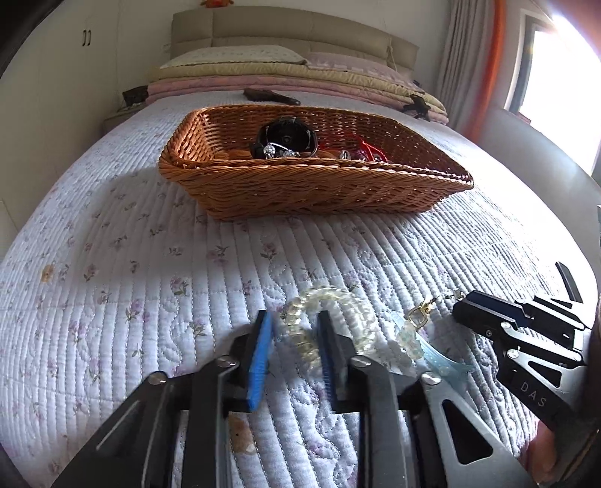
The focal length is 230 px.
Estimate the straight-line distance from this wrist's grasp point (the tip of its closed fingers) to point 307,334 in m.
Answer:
0.012

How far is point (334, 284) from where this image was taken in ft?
0.495

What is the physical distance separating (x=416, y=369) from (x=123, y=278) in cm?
20.2

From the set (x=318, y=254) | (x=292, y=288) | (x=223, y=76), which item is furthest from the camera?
(x=223, y=76)

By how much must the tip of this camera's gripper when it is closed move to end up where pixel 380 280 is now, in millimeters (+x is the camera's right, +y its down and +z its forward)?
(61, -18, 27)

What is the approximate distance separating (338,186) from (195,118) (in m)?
0.175

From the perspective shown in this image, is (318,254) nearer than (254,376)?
No

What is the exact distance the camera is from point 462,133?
1427 mm

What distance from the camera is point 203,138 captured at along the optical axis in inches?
8.73

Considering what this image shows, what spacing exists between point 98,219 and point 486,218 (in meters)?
0.494

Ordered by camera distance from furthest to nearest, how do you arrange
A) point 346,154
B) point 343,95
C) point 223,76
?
point 343,95, point 223,76, point 346,154

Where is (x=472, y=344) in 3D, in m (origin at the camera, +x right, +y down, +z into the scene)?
(0.131, 0.065, 0.126)

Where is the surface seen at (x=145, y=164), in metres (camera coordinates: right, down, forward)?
(-0.200, -0.124, 0.246)

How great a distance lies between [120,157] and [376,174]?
37.3 cm

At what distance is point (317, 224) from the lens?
18.9cm

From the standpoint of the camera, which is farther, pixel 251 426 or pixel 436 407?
pixel 251 426

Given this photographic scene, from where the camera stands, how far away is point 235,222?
0.181 meters

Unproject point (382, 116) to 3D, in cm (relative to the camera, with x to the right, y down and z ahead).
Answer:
(12.9, -20.8, 28.2)

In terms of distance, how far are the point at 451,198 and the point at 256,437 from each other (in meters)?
0.358

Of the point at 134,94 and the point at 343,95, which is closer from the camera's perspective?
the point at 343,95

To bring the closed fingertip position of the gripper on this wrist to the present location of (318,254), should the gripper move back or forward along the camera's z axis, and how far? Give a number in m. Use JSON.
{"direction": "forward", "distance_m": 0.037}

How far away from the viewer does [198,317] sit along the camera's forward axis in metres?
0.123

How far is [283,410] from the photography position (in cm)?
9.4

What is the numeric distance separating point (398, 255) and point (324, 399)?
0.413 ft

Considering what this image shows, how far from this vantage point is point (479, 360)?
11.6 centimetres

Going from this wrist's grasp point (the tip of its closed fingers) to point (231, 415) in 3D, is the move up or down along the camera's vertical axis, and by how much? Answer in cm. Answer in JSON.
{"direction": "down", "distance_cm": 4.1}

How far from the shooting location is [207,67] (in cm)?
72.6
